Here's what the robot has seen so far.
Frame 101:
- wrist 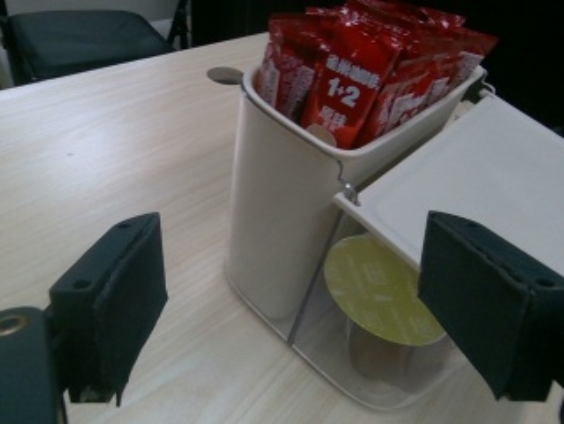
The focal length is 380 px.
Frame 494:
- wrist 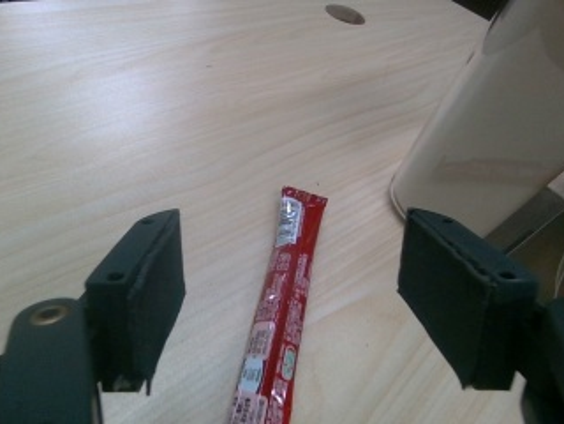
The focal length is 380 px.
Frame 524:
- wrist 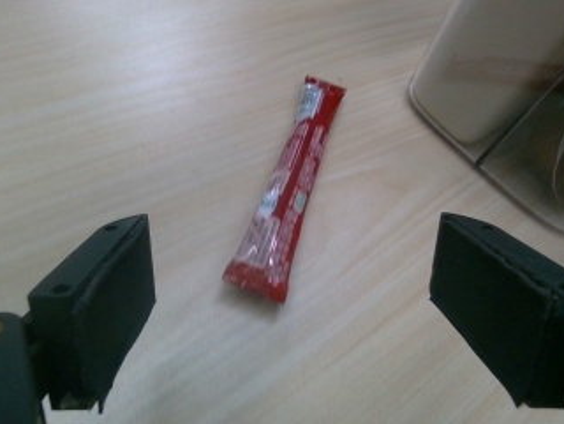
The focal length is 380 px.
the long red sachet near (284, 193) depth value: 18.2 cm
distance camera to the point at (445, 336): 17.2 cm
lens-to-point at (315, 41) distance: 28.3 cm
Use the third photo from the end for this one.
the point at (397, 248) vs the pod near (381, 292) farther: the pod near (381, 292)
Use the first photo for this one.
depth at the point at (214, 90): 43.6 cm
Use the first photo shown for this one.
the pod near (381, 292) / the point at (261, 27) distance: 151.3 cm
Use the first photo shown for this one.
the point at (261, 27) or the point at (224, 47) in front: the point at (224, 47)
